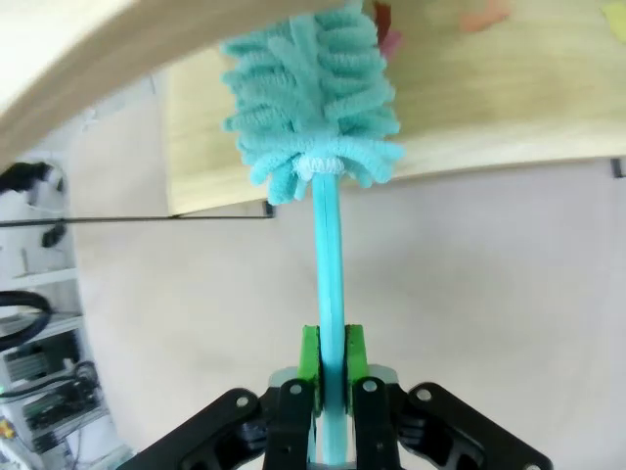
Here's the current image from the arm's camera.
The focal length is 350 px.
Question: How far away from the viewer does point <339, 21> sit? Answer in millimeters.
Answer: About 118 millimeters from the camera.

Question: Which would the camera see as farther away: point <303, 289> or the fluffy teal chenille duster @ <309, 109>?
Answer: Point <303, 289> is farther.

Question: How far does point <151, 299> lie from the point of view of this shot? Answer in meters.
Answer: Somewhere near 0.47 meters.

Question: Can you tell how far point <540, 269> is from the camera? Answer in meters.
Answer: That's 0.31 meters.

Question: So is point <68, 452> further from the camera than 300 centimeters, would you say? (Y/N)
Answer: N

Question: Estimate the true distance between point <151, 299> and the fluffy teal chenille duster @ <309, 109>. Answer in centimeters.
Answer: Best guess: 44 centimeters.

